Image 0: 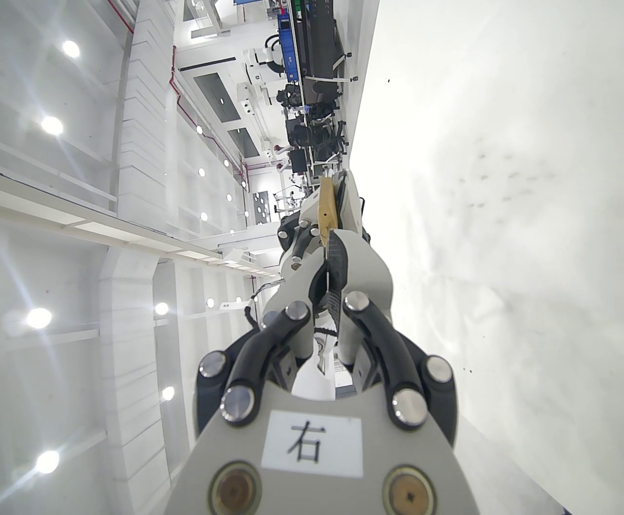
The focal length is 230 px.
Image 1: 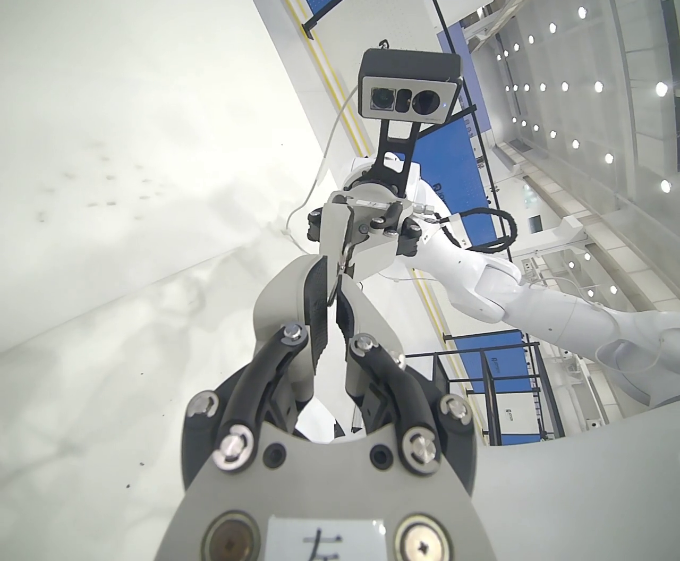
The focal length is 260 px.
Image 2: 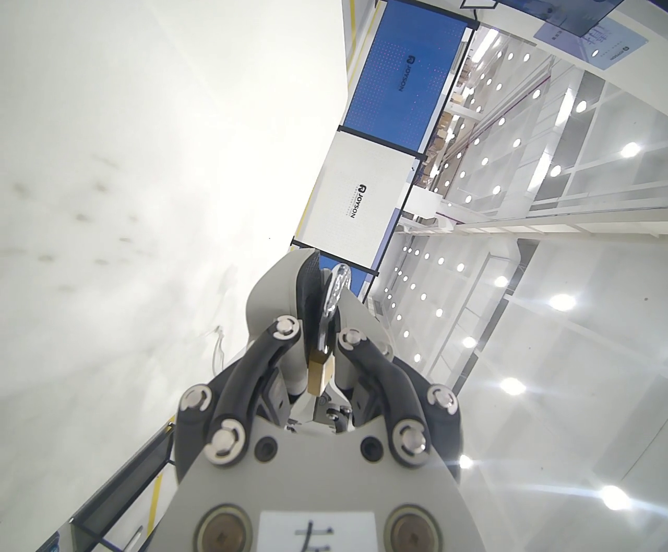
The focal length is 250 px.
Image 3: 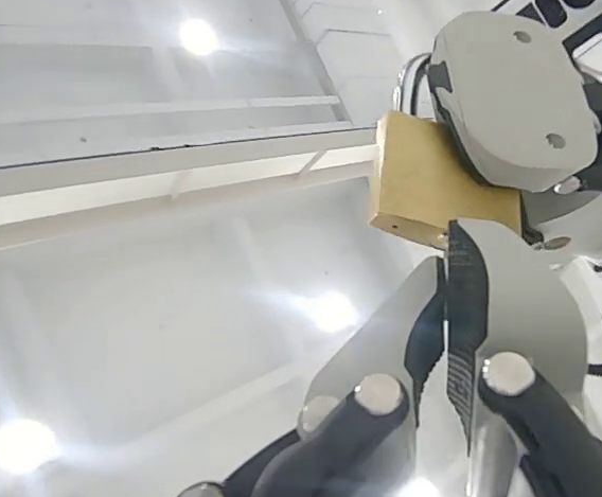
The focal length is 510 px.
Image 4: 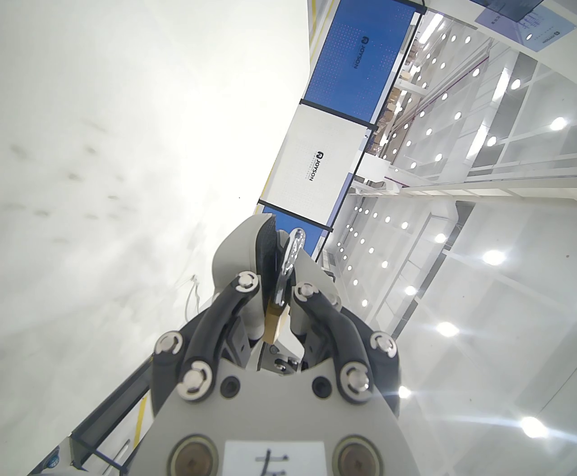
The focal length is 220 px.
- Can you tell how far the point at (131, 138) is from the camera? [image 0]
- about 11.1 ft
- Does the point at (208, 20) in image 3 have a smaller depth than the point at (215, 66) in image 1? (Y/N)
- N
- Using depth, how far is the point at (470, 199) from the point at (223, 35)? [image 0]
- about 22.7 ft
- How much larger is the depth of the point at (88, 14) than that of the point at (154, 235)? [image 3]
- about 1.6 ft
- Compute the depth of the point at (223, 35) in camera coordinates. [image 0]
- about 16.0 ft
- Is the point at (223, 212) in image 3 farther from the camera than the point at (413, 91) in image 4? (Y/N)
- N
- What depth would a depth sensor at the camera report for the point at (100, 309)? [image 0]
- about 8.7 ft
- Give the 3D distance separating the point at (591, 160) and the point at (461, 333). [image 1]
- about 14.4 ft
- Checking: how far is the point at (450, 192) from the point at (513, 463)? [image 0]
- about 1.0 ft
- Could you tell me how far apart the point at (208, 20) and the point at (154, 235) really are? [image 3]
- about 6.1 ft
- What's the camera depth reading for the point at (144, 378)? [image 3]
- about 9.0 ft
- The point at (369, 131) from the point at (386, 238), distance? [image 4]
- about 34.1 ft
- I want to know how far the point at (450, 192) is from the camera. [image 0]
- about 0.8 ft
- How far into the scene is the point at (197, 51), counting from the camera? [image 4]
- about 0.5 ft
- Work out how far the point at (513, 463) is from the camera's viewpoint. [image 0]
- about 0.7 ft
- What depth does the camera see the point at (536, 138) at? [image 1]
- about 19.9 ft
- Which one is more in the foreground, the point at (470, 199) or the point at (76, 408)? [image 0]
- the point at (470, 199)
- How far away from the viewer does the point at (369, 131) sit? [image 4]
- about 8.6 ft
